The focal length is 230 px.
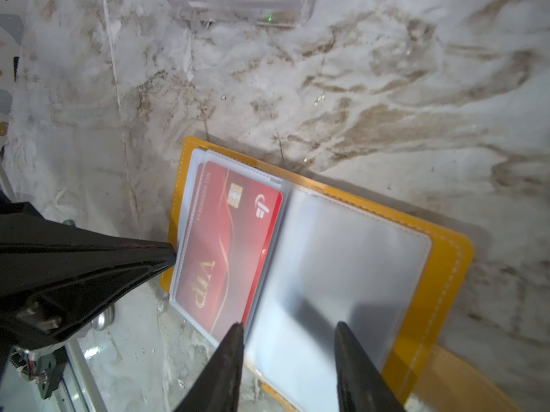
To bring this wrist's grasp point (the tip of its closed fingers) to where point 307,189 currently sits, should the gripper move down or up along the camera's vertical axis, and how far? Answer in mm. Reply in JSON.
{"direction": "up", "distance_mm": 57}

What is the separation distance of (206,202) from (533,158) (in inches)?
5.46

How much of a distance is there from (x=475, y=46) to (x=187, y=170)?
15.1 cm

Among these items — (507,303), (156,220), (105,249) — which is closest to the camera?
(507,303)

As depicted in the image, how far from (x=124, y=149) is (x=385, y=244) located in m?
0.215

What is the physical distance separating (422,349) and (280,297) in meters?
0.061

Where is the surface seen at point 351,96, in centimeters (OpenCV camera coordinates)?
(3.5, -4.6, 10.2)

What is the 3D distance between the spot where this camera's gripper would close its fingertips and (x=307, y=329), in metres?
0.015

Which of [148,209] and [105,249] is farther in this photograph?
[148,209]

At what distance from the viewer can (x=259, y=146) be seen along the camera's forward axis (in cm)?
13.0

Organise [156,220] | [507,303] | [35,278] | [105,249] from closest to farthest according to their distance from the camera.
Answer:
[507,303] < [35,278] < [105,249] < [156,220]

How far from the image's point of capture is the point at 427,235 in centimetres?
8.2

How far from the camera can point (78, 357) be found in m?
0.261

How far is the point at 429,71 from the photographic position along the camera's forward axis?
8.6 cm

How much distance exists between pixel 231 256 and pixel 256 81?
91 mm

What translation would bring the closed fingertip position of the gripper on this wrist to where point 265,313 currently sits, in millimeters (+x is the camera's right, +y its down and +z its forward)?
(-10, 1, 22)

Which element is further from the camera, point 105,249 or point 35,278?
point 105,249

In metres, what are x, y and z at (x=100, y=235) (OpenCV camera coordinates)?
(-0.101, 0.016, 0.141)

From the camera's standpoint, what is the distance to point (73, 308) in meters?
0.147

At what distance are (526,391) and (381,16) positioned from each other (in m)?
0.141

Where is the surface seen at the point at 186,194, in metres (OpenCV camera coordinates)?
(-0.054, -0.007, 0.146)

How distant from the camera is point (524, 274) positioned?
72mm

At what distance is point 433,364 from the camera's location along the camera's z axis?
84mm

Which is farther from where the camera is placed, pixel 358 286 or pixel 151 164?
pixel 151 164

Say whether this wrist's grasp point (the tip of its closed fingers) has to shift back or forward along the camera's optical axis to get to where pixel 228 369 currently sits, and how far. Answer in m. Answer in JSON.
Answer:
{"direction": "back", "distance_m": 0.022}

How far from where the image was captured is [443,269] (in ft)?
0.262

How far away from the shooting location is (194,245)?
14.0 cm
